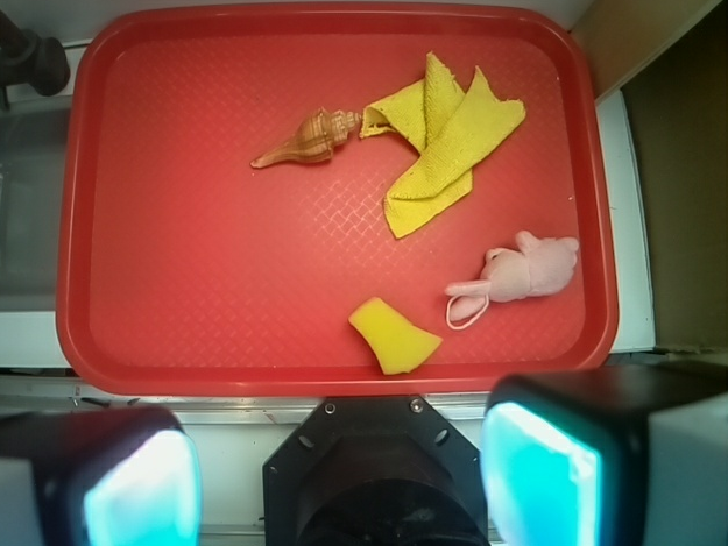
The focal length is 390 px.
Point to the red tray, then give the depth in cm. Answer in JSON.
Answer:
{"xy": [77, 225], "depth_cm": 25.4}

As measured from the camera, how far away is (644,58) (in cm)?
26.0

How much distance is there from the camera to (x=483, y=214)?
0.968 feet

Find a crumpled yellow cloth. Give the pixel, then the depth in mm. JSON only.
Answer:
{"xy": [445, 139], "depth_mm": 280}

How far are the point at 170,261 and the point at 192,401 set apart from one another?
0.335 ft

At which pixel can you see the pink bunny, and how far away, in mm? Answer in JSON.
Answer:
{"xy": [520, 275], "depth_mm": 272}

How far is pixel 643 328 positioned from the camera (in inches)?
12.18

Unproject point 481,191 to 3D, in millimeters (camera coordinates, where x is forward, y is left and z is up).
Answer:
(297, -90, 62)

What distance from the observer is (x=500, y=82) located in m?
0.309

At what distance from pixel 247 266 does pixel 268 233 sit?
0.028 m

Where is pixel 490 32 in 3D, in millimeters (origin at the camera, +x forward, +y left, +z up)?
(309, -105, 197)

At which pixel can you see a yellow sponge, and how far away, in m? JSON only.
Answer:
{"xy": [394, 338], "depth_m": 0.262}

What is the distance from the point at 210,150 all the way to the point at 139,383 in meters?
0.173

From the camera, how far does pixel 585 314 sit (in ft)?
0.972

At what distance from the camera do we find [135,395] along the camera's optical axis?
0.820ft

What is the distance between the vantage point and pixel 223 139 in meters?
0.277

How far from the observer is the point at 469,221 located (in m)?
0.293

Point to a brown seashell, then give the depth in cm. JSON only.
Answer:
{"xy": [309, 139], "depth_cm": 26.6}

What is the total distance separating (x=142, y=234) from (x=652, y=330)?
0.407 metres
